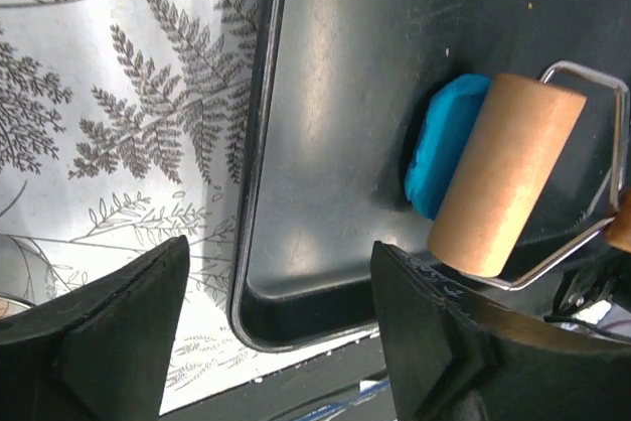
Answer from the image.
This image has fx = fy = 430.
1. On the image's horizontal axis, does the black tray located at [397, 20] fall left or right of the rolling pin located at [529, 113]?
(A) left
(B) right
A
2. is a 0.082 m opening between the fingers wide enough for the rolling pin?
(A) Yes
(B) No
A
3. Should the black tray located at [397, 20] go down or up in the frame in order to reach the rolling pin?
(A) down
(B) up
A
